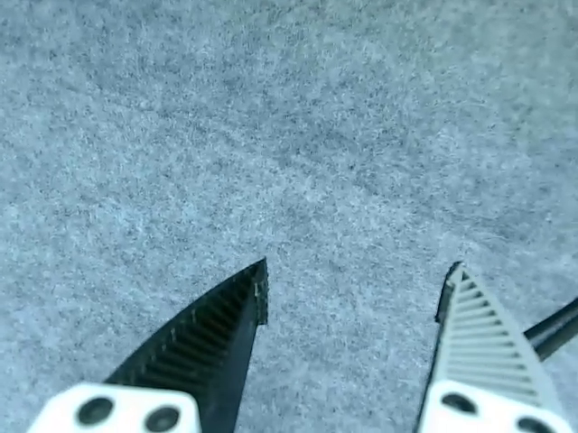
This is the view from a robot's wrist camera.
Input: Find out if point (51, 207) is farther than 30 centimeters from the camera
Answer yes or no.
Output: No.
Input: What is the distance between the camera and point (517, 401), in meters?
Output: That's 0.08 meters.
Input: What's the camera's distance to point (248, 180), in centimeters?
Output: I'd estimate 17 centimeters.
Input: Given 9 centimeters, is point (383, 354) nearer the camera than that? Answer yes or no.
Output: No.
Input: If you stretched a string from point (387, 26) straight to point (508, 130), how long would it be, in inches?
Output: About 2 inches, straight-line.
